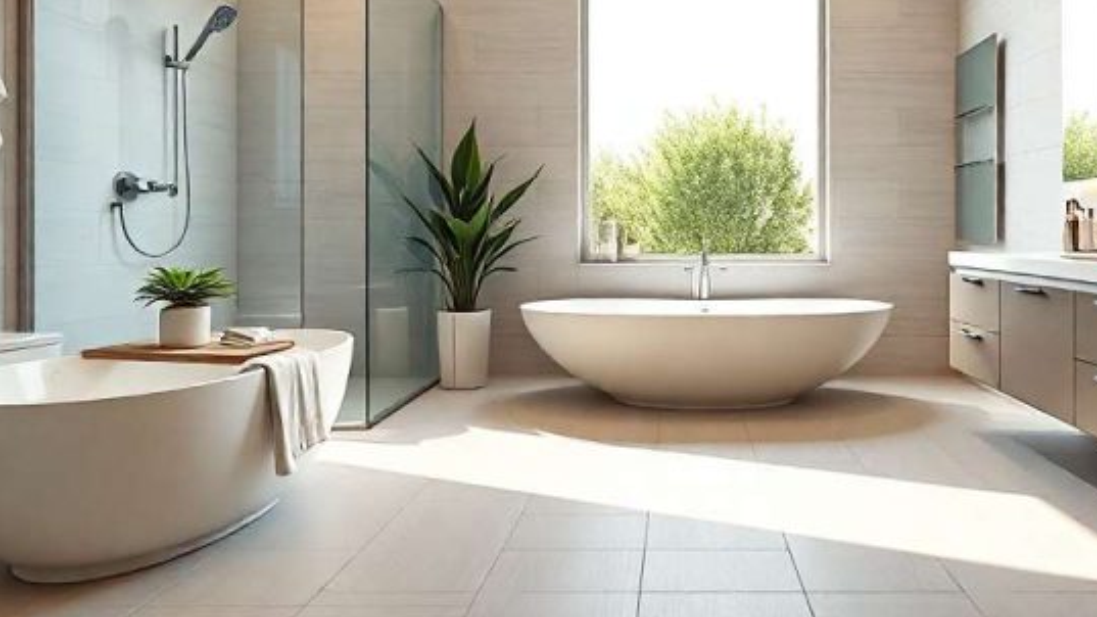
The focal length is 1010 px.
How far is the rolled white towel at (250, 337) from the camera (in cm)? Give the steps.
Opposite edges: (220, 336), (274, 335)
Physical size ~ 17.7 cm
Size in pixels = sqrt((274 - 220)**2 + (336 - 335)**2) = 54 px
Depth = focal length * physical size / size in pixels = 1010 * 17.7 / 54 = 331.1 cm
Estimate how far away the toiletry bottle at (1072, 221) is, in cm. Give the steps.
Opposite edges: (1075, 197), (1072, 252)
Physical size ~ 21.0 cm
Size in pixels = sqrt((1075 - 1072)**2 + (252 - 197)**2) = 55 px
Depth = focal length * physical size / size in pixels = 1010 * 21.0 / 55 = 385.6 cm
